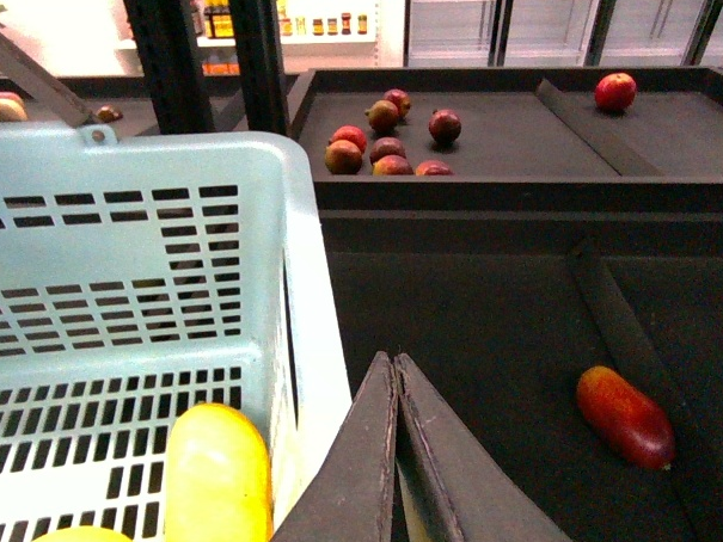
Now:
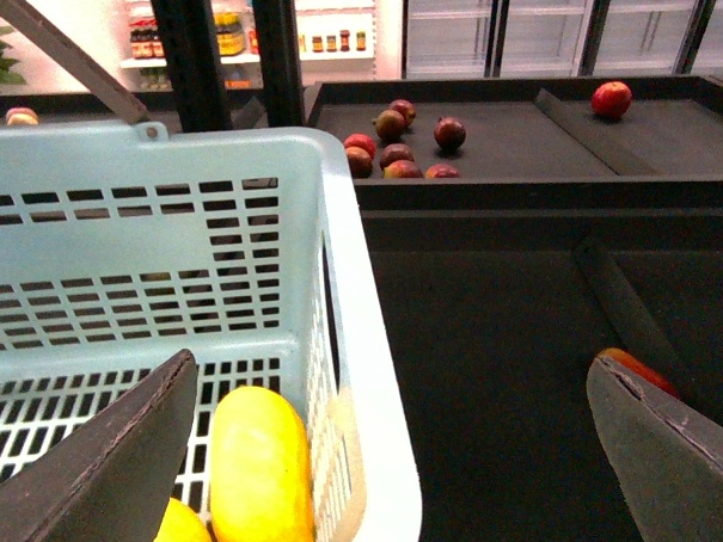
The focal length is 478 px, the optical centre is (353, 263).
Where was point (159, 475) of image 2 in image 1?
on the gripper
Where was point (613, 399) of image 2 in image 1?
on the gripper
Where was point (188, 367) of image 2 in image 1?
on the gripper
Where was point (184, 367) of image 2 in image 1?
on the gripper
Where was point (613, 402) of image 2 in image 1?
on the gripper
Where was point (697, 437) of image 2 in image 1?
on the gripper
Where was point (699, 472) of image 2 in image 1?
on the gripper
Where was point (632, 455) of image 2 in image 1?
on the gripper
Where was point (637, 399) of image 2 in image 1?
on the gripper
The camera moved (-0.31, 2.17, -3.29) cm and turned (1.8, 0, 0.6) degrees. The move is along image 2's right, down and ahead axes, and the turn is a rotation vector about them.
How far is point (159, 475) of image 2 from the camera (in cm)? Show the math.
In image 1: it moves with the camera, so can't triangulate
Estimated depth: about 8.4 cm
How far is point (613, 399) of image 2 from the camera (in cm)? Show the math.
In image 1: it moves with the camera, so can't triangulate
Estimated depth: about 9.1 cm
